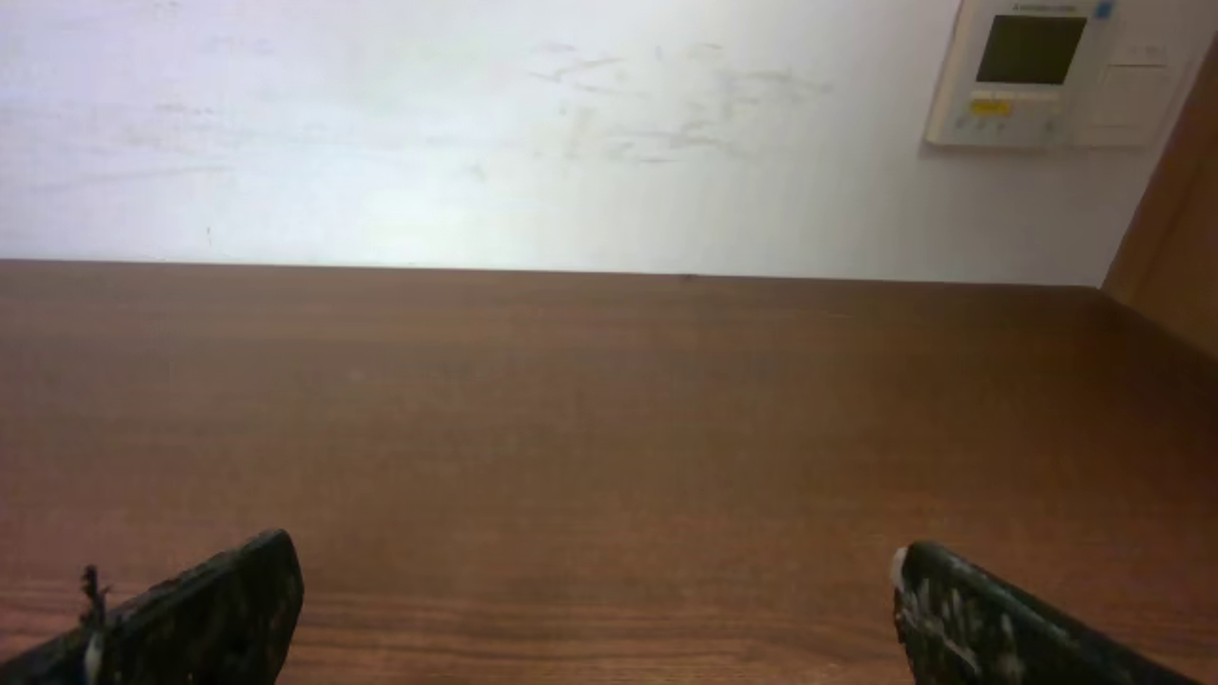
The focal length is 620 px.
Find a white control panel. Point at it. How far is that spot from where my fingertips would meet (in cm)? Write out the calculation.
Where the fingertips would meet: at (602, 567), depth ~ 9.5 cm
White control panel: at (1057, 69), depth ~ 53.8 cm
Ahead = object depth - fingertip depth = 53.8 - 9.5 = 44.3 cm
Right of the fingertips ~ 39.9 cm
Down from the fingertips ~ -27.3 cm
Total distance = sqrt(ahead**2 + right**2 + down**2) = sqrt(44.3**2 + 39.9**2 + (-27.3)**2) = 65.6 cm
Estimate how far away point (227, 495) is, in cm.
34.1
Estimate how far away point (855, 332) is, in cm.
54.3
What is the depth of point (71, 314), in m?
0.514
